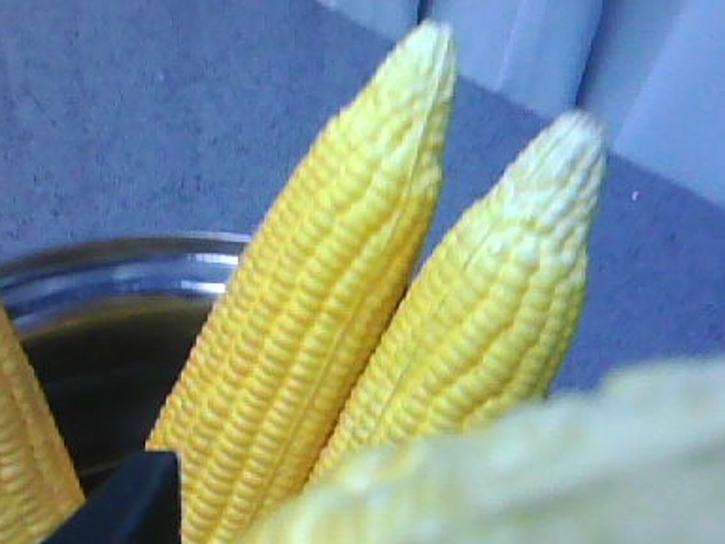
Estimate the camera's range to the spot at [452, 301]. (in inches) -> About 9.0 in
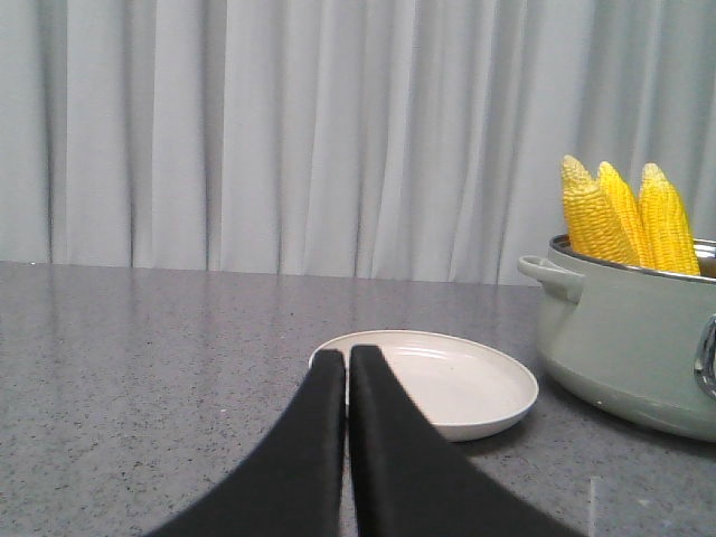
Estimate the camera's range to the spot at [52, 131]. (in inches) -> About 35.4 in
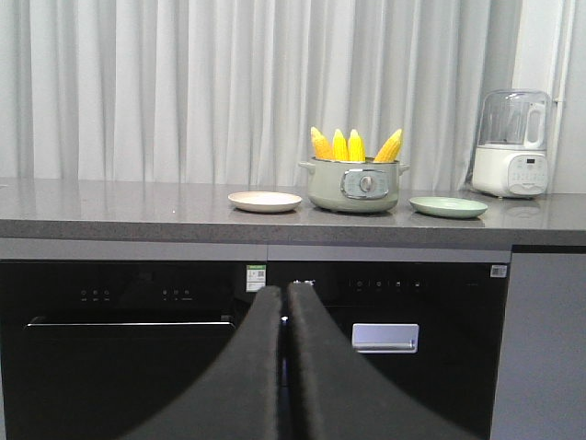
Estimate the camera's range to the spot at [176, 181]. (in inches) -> About 63.5 in
